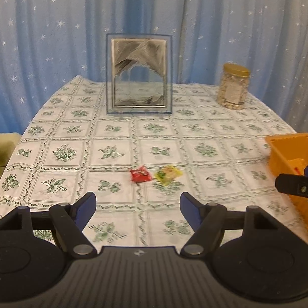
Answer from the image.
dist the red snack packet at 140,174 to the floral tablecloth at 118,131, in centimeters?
Approx. 15 centimeters

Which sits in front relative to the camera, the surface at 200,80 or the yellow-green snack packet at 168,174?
The yellow-green snack packet at 168,174

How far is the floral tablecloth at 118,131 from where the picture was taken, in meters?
Approx. 0.43 meters

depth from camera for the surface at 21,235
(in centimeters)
Approx. 6 centimeters

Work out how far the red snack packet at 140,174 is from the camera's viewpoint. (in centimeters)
Approx. 32 centimeters

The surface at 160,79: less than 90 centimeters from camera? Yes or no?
Yes

